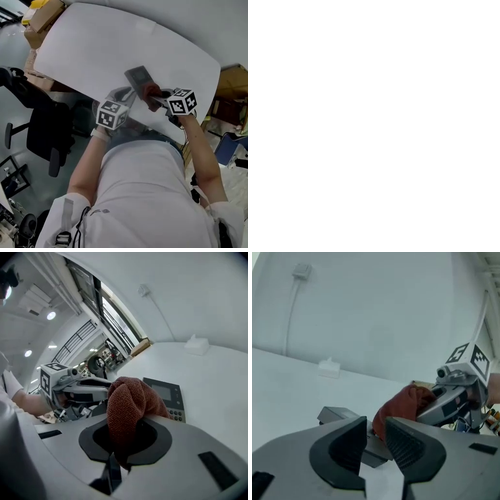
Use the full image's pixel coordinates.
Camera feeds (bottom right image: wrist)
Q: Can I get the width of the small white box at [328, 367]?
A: Looks like 10.2 centimeters.
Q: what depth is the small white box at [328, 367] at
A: Around 42.4 centimeters.
